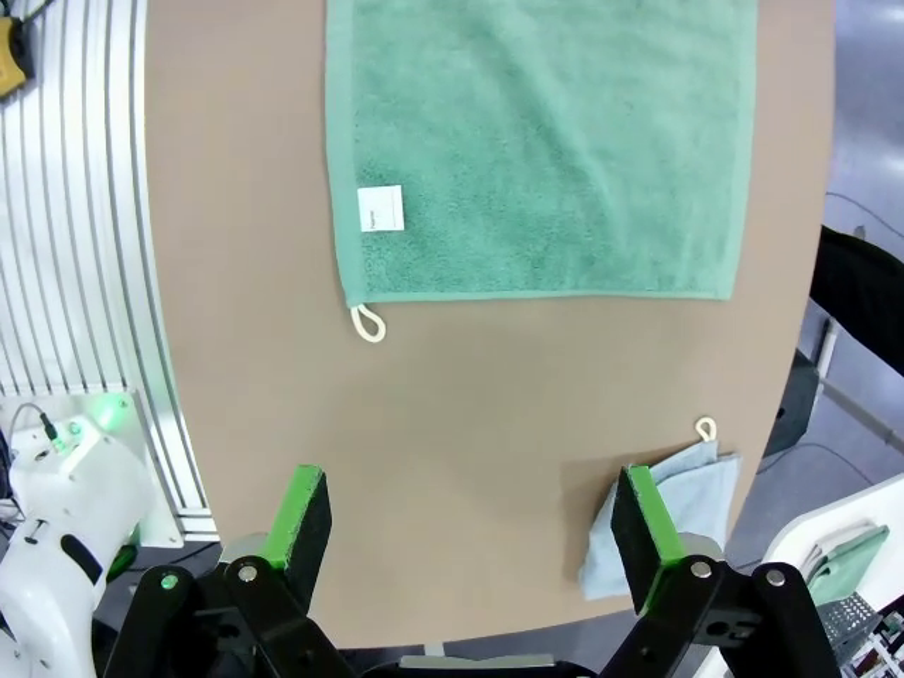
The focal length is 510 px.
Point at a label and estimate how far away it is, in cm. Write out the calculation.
Position in the image: (380, 211)
Endpoints: (379, 186), (382, 230)
Span in pixels = √((382 - 379)² + (230 - 186)²) = 44 px
Real span ≈ 3.1 cm
Depth = focal length × real span / span in pixels = 510 × 3.1 / 44 = 35.9 cm
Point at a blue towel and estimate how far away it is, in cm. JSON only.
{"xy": [692, 480], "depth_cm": 48.8}
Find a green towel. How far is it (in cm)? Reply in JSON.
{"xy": [544, 141], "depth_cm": 34.3}
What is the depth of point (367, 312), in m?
0.377
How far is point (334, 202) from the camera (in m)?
0.340
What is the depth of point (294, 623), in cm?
8.5
